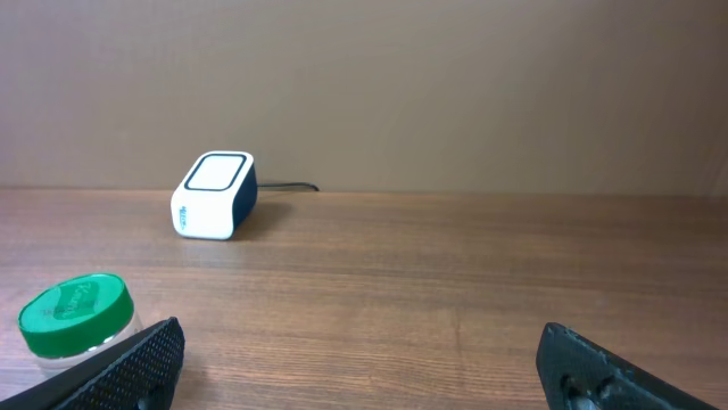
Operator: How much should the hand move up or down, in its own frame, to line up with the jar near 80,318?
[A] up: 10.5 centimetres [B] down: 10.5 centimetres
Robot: [B] down: 10.5 centimetres
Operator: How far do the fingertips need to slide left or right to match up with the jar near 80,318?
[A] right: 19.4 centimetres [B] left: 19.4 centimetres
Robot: [B] left: 19.4 centimetres
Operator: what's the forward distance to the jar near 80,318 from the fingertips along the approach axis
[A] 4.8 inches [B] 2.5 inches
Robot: [A] 4.8 inches
